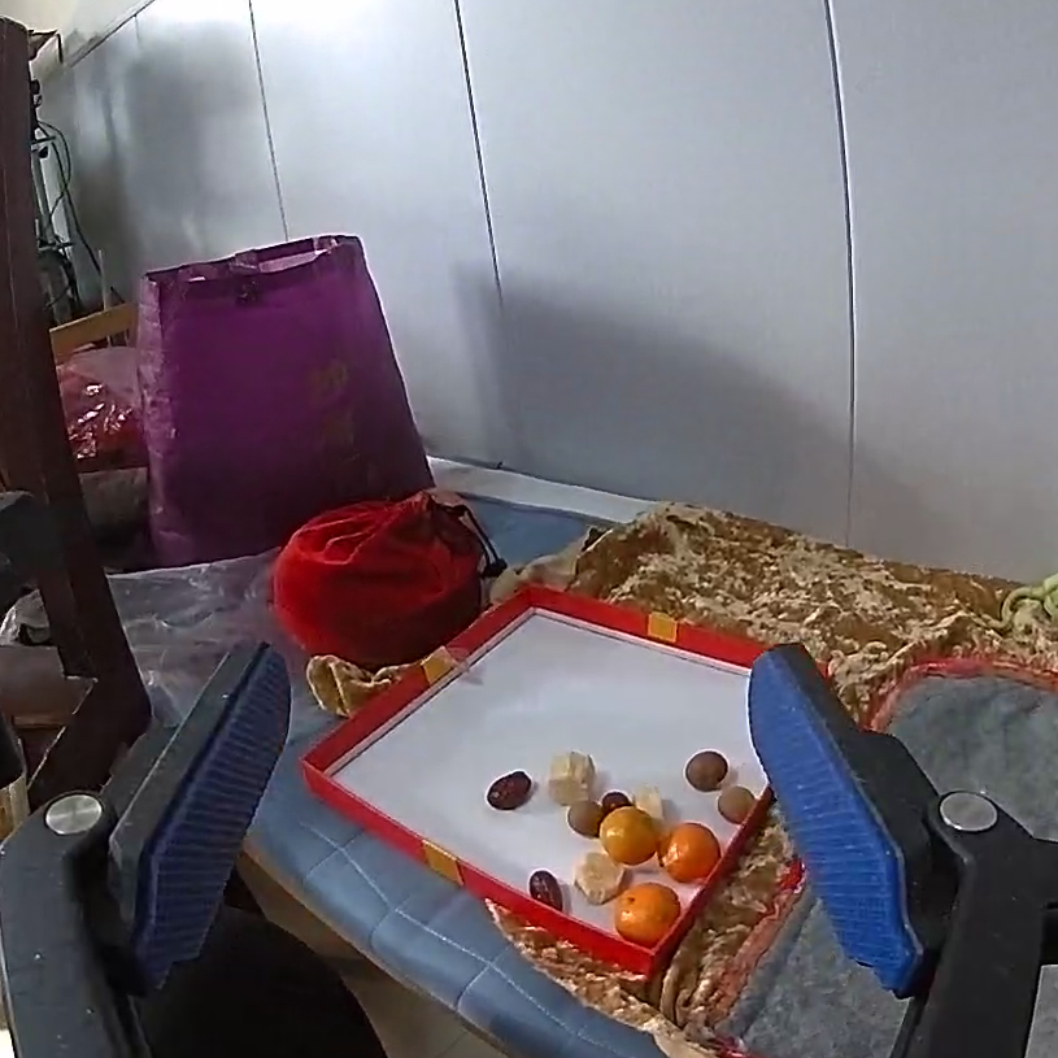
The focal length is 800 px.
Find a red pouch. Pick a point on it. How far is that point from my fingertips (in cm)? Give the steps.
Where the fingertips would meet: at (522, 659), depth ≈ 12.9 cm
Red pouch: at (374, 583), depth ≈ 60.5 cm
Forward = object depth − fingertip depth = 60.5 − 12.9 = 47.6 cm
Right of the fingertips ≈ -11.0 cm
Down from the fingertips ≈ 7.5 cm
Total distance = √(forward² + right² + down²) = √(47.6² + (-11.0)² + 7.5²) = 49.4 cm
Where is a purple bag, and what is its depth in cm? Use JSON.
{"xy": [273, 396], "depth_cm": 66.6}
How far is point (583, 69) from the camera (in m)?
0.689
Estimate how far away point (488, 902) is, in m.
0.392
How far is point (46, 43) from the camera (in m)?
1.473
